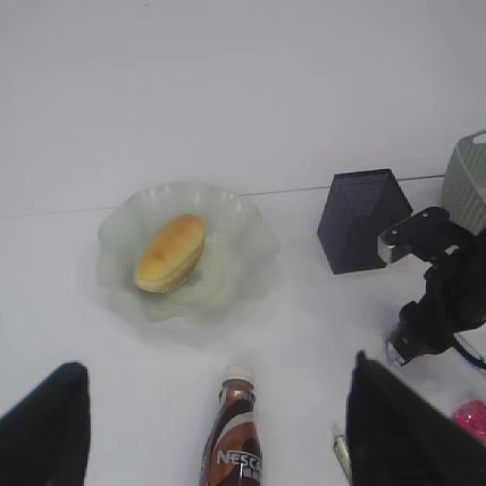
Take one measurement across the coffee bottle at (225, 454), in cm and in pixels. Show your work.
Actual span: about 5.3 cm
Opposite edges: (204, 453), (260, 456)
Apparent span = sqrt((260 - 204)^2 + (456 - 453)^2) = 56 px
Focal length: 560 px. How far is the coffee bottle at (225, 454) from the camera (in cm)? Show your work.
Depth = focal length * actual span / apparent span = 560 * 5.3 / 56 = 53.0 cm
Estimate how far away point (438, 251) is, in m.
0.504
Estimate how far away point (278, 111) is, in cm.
90.3
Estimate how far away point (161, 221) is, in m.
0.714
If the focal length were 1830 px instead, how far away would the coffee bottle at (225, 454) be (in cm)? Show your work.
Depth = focal length * actual span / apparent span = 1830 * 5.3 / 56 = 173.2 cm
